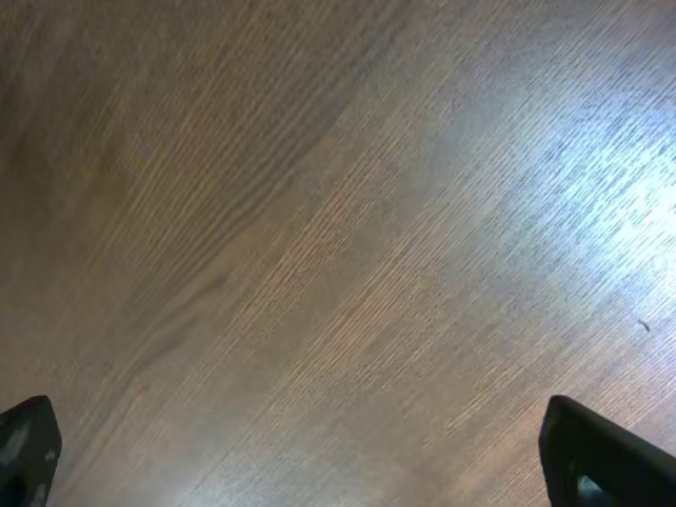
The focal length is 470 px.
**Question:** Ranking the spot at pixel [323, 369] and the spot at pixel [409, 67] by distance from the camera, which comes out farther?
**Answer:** The spot at pixel [323, 369]

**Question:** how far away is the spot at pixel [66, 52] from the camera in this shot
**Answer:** 22.3 centimetres

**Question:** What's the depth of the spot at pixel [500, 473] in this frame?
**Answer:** 34.0 centimetres

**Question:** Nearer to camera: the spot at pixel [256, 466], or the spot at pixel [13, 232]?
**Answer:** The spot at pixel [13, 232]

